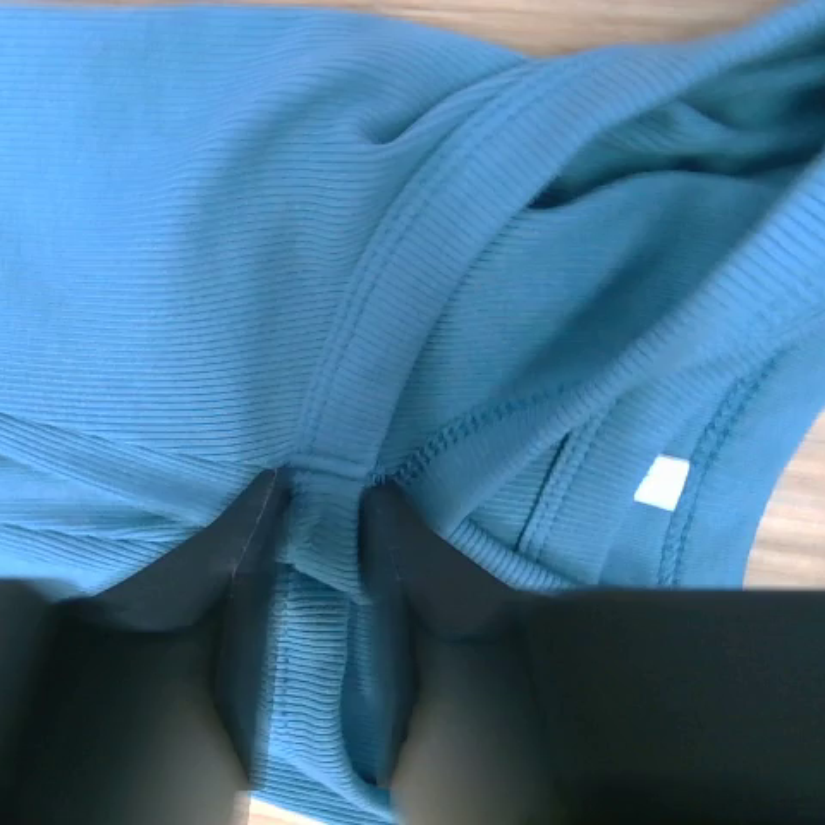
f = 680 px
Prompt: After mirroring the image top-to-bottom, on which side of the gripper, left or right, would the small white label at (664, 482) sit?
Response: Right

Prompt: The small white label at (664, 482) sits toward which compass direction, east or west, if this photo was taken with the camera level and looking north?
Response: East

